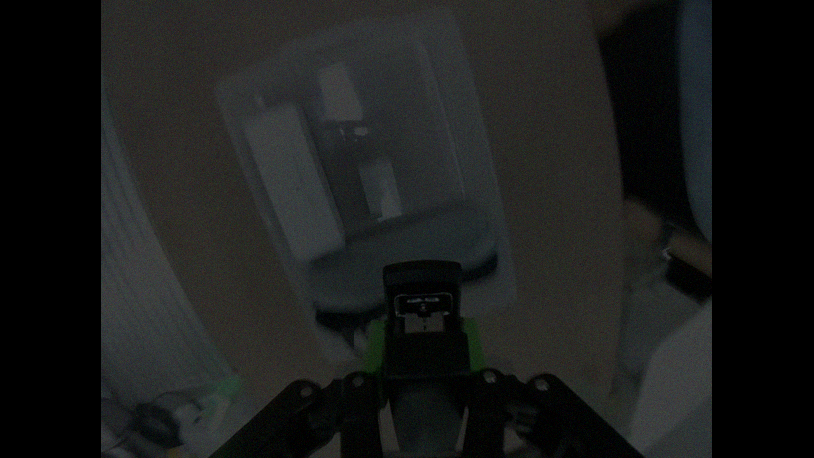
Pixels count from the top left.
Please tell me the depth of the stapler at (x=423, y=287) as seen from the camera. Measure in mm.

Approximately 140 millimetres.

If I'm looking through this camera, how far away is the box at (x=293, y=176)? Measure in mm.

Approximately 278 millimetres.

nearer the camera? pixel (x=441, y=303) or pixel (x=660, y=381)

Pixel (x=441, y=303).

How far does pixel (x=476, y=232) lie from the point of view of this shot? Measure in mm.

Approximately 328 millimetres.

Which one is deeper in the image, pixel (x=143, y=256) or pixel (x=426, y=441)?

Pixel (x=143, y=256).

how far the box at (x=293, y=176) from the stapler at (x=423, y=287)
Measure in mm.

Approximately 187 millimetres.

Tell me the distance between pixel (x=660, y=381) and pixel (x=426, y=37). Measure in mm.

Approximately 857 millimetres.

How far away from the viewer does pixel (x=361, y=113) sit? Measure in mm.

Approximately 338 millimetres.

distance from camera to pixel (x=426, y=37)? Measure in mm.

Approximately 312 millimetres.

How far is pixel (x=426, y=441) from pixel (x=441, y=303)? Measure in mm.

Approximately 59 millimetres.

